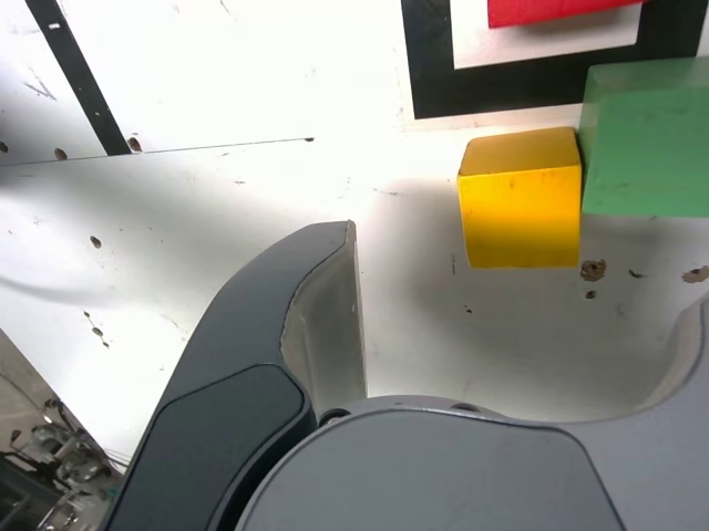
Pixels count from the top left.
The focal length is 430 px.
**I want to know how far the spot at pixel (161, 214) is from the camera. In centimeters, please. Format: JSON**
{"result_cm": 27.3}

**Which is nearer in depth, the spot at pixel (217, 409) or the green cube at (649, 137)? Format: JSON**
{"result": "spot at pixel (217, 409)"}

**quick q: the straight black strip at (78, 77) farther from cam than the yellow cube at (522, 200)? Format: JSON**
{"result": true}

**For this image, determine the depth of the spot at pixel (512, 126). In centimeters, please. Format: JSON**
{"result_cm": 17.6}

